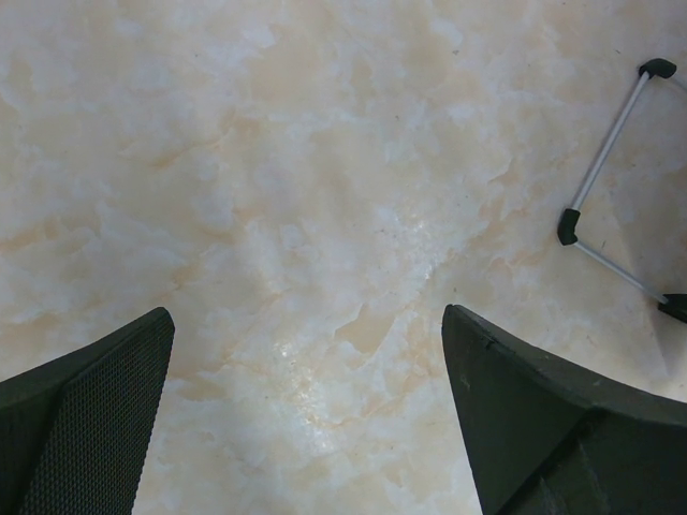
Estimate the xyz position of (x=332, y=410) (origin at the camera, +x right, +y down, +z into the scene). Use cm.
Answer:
(-0.8, 10.1, 30.6)

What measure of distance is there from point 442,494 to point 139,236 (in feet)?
0.876

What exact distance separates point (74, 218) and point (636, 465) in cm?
29.1

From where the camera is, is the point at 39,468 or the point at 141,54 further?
the point at 141,54

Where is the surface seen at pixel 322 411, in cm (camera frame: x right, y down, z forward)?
(-1.4, 10.1, 30.5)

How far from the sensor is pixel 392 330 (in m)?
0.316

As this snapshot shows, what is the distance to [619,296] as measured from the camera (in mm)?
358

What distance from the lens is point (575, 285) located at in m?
0.349

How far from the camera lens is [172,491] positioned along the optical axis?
28.2cm

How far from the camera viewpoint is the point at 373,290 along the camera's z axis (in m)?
0.313

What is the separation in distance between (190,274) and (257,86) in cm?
12.7

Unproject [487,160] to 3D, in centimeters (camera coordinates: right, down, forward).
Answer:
(10.0, -6.8, 33.3)

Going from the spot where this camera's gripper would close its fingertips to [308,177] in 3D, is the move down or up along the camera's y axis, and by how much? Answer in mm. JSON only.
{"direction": "up", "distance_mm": 71}

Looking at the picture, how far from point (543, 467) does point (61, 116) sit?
30.0cm

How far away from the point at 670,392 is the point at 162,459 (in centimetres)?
37.2

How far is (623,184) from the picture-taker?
35.9 cm

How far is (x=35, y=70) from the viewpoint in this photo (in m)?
0.263

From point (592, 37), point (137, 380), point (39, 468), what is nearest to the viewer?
point (39, 468)

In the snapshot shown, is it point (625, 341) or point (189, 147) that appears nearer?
point (189, 147)

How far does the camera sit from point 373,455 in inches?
12.32

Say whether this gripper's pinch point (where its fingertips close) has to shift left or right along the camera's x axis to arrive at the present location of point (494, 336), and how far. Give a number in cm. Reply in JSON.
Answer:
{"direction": "right", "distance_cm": 4.8}

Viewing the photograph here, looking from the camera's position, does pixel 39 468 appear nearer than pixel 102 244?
Yes

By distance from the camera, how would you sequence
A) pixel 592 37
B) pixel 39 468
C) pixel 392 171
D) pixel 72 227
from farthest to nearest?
1. pixel 592 37
2. pixel 392 171
3. pixel 72 227
4. pixel 39 468

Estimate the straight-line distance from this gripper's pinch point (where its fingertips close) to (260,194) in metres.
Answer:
0.163

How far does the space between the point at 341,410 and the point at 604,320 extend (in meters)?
0.206

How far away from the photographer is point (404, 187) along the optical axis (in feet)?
1.043

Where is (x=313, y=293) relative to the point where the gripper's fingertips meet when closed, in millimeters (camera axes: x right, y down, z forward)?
(-8, 4, 155)
